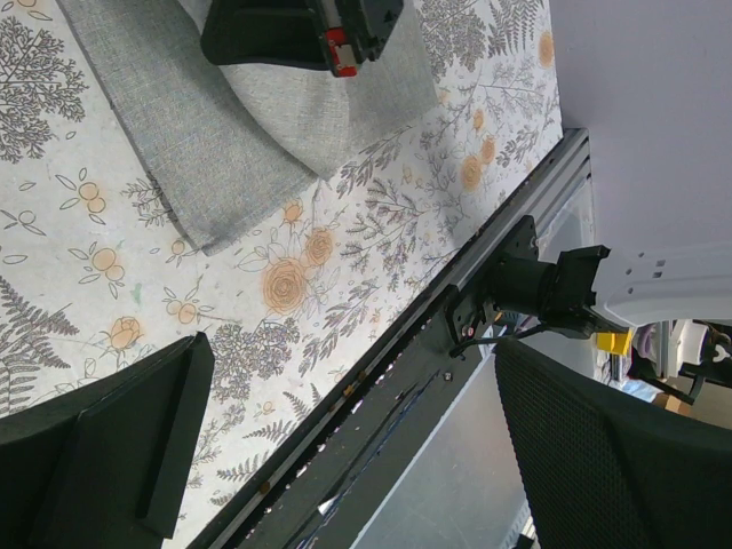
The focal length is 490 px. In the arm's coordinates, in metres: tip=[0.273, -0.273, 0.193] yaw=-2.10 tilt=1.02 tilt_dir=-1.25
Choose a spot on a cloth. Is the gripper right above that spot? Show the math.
Cloth: pixel (238, 143)
Where the gripper would land: (114, 272)
Offset right in the image ≈ 0.081 m
Offset up in the image ≈ 0.074 m
Image right, in the arm's axes = (cos(yaw), sin(yaw)) = (cos(-2.10), sin(-2.10)) = (-0.505, -0.863)
Image up, in the arm's axes = (-sin(yaw), cos(yaw)) = (0.863, -0.505)
Move = offset right × image right + offset up × image up = 0.081 × (-0.505, -0.863) + 0.074 × (0.863, -0.505) = (0.023, -0.107) m
Goal = tip + move = (0.273, -0.273) + (0.023, -0.107) = (0.296, -0.380) m
Distance to move = √(0.023² + (-0.107)²) = 0.109 m
Lined up (within 0.02 m)? 0.109 ≥ 0.02, so no
